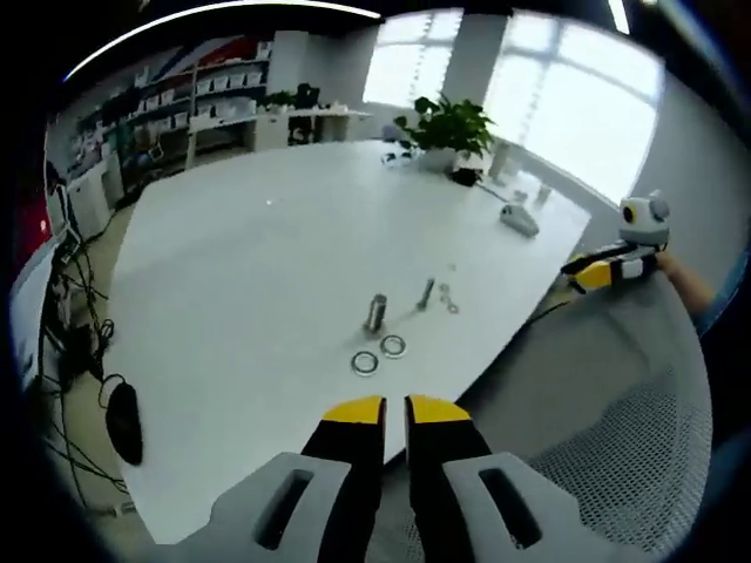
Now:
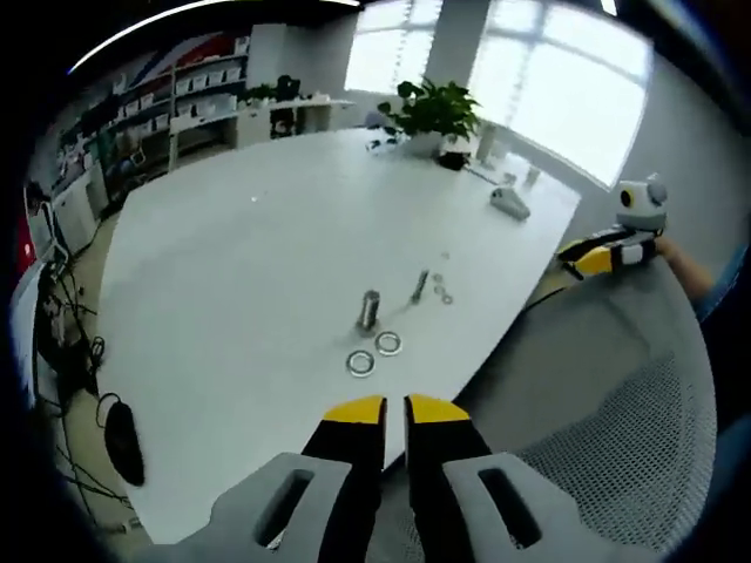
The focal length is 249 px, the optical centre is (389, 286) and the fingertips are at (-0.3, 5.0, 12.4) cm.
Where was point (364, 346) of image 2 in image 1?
[369, 348]
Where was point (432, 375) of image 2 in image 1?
[435, 378]
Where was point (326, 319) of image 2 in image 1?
[334, 320]
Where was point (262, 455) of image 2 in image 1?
[261, 456]
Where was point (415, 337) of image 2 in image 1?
[421, 342]
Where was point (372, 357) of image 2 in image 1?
[376, 358]
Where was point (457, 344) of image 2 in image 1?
[460, 351]
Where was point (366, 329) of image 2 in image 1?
[372, 331]
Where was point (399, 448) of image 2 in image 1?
[399, 447]
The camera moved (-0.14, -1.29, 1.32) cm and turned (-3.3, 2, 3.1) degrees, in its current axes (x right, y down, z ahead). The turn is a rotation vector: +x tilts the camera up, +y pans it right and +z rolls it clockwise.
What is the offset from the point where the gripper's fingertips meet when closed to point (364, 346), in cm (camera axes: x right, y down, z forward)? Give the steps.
In image 1: (369, 348)
Lens distortion: small
Corrected for the turn = (369, 348) rotated by (3.3, -2, -3.1) degrees = (364, 334)
Parallax in y = 334 - 346 = -12 px
Pixels from centre = 334 - 286 = 48 px
Depth = (focal length · move down - pixels from centre · move ahead) / parallax = (249 · (-1.29) - 48 · 1.32) / (-12) = (-321.21 - 63.36) / (-12) = -384.57 / (-12) = 32.0 cm
Right of the camera ≈ -3.3 cm
Down from the camera ≈ 7.9 cm
From the fingertips = (right, down, depth) - fingertips = (-3.3, 7.9, 32.0) - (-0.3, 5.0, 12.4) = (-3.0, 2.9, 19.6) cm
Would closing now pinch that exact spot? no
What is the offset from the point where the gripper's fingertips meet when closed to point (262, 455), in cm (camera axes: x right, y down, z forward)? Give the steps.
In image 1: (261, 456)
Lens distortion: too large to triangulate
Depth ≈ 19.6 cm
Right of the camera ≈ -13.8 cm
Down from the camera ≈ 18.3 cm
From the fingertips = (right, down, depth) - fingertips = (-13.8, 18.3, 19.6) - (-0.3, 5.0, 12.4) = (-13.5, 13.3, 7.2) cm
Would closing now pinch that exact spot? no
